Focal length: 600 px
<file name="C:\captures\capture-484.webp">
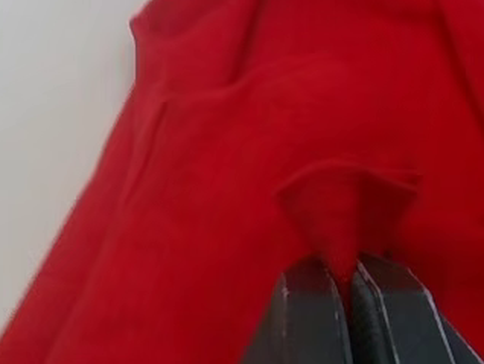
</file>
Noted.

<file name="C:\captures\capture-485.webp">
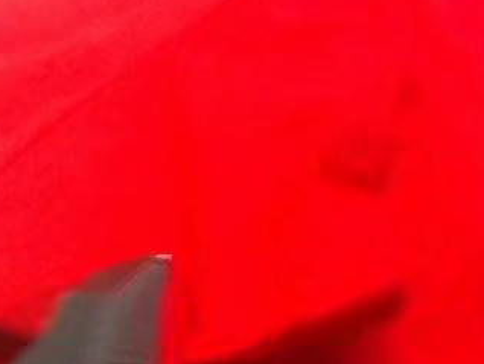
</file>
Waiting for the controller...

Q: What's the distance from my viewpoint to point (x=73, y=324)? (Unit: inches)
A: 2.9 inches
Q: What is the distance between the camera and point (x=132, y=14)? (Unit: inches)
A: 7.7 inches
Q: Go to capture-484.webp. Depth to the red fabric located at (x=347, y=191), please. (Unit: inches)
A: 3.6 inches
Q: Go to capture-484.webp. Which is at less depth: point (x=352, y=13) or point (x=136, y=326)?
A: Point (x=136, y=326)
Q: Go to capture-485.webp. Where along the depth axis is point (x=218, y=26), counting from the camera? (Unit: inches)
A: 7.7 inches
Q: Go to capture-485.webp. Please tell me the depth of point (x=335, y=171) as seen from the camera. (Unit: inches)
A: 6.5 inches
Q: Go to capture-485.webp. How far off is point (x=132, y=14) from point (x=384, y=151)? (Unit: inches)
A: 3.5 inches
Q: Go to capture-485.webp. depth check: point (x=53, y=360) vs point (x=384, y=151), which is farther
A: Point (x=384, y=151)
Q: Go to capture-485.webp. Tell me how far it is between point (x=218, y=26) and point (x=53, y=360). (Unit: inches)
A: 5.8 inches
